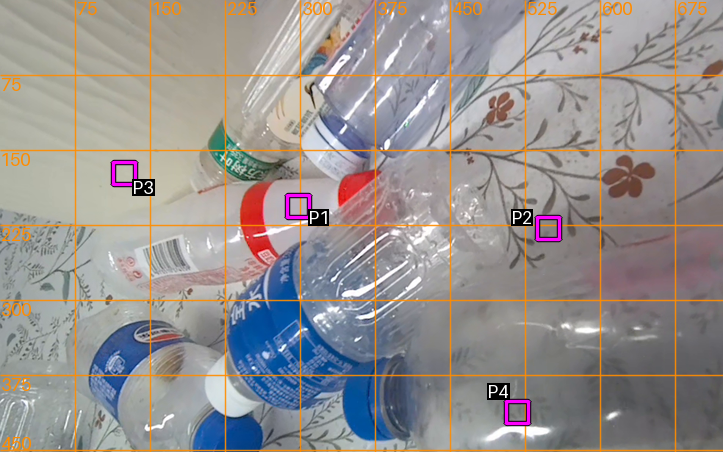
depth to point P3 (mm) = 372
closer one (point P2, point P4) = point P4
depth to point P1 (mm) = 267
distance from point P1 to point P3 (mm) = 166
